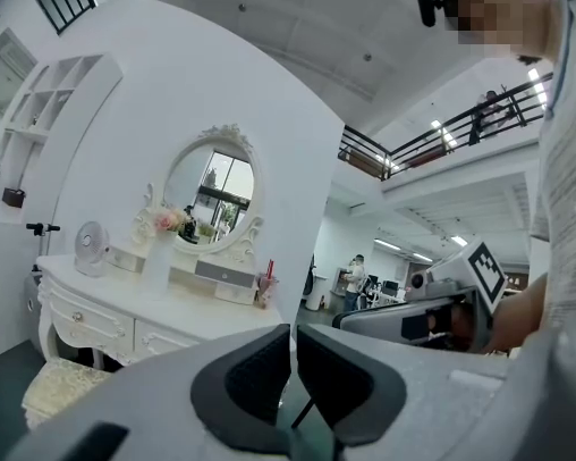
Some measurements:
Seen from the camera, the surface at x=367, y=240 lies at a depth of 418.5cm.
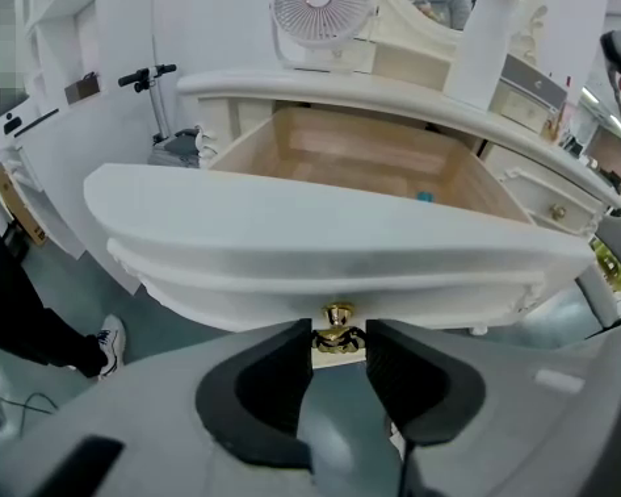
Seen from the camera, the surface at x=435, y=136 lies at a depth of 24.1cm.
